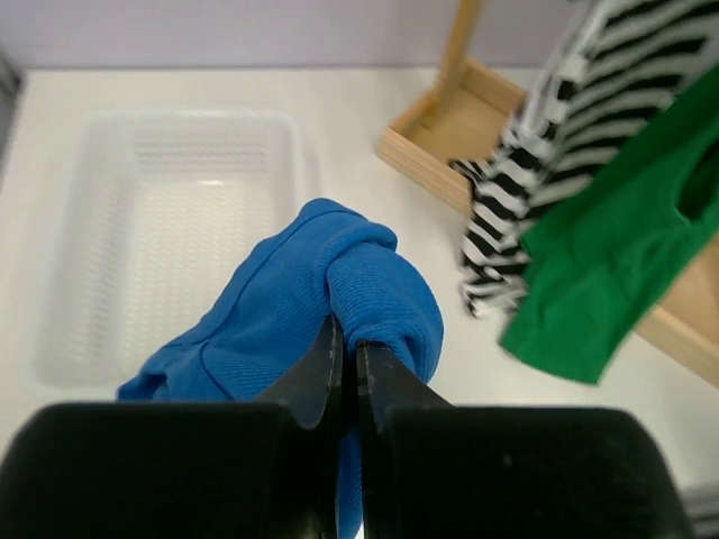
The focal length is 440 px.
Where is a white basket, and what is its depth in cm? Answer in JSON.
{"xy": [175, 193], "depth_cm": 59.6}
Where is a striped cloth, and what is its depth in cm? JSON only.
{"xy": [622, 62], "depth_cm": 36.0}
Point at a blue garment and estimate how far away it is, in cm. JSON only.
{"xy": [333, 263], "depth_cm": 14.7}
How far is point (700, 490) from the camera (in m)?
0.504
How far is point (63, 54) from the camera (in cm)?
65.8
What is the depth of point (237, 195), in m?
0.605
